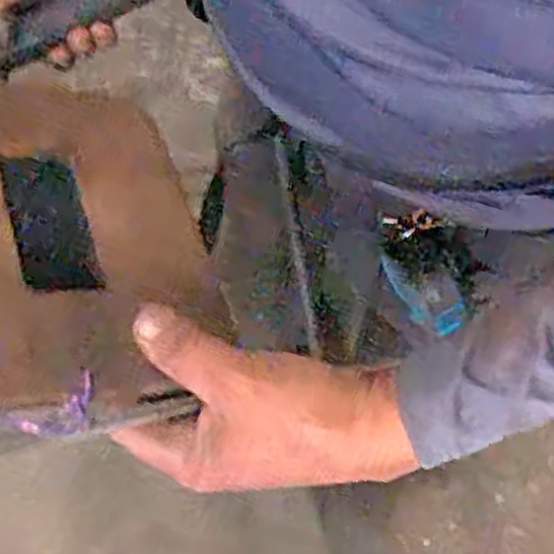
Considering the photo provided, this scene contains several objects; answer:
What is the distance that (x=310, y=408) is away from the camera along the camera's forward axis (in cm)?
36.5

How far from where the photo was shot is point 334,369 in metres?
0.375

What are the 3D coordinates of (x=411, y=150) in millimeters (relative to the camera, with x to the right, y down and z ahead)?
(83, -78, 480)

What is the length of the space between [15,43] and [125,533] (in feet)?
2.907

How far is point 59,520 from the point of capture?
1.250 metres

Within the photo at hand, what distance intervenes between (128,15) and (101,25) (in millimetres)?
23

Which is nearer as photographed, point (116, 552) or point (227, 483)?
point (227, 483)

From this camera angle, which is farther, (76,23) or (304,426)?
(76,23)

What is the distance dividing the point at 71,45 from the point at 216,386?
0.362 m

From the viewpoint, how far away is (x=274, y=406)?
1.193 feet

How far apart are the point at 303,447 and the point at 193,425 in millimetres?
55

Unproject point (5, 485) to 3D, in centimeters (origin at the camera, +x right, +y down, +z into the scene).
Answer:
(-42.2, 32.4, 123.9)

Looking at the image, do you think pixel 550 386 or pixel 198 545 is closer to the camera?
pixel 550 386

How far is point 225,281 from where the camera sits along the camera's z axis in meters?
0.459

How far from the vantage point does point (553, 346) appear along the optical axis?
35.0 cm

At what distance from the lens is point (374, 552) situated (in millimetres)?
1273

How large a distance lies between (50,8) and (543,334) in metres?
0.441

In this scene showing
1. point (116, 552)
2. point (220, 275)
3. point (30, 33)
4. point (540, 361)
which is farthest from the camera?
point (116, 552)

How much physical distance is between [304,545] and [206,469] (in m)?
0.952

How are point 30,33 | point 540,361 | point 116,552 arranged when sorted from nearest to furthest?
point 540,361 < point 30,33 < point 116,552

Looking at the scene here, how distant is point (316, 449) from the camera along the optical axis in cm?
36.7

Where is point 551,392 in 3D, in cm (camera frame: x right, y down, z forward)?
(12.3, 5.1, 35.2)

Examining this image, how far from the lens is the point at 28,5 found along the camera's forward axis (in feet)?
1.909
